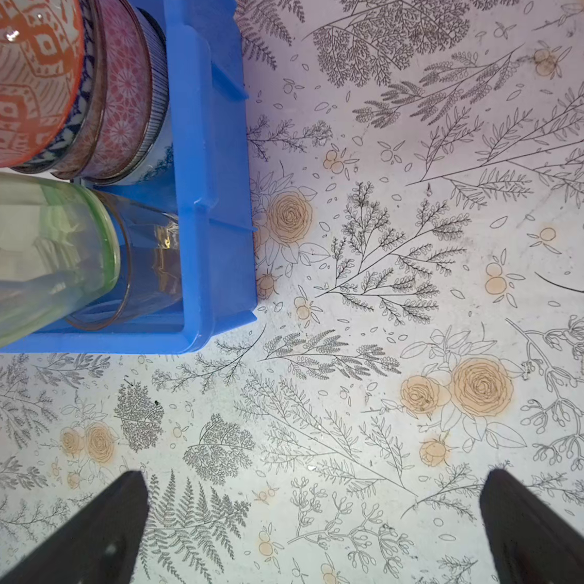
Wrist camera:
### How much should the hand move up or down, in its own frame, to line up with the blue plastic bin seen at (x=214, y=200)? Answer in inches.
1.7 inches up

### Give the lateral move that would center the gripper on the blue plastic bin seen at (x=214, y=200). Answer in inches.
2.1 inches to the left

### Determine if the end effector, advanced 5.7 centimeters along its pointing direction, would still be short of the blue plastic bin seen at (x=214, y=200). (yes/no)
yes

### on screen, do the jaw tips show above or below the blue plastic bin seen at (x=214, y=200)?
below

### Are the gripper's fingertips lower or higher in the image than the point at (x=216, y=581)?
higher

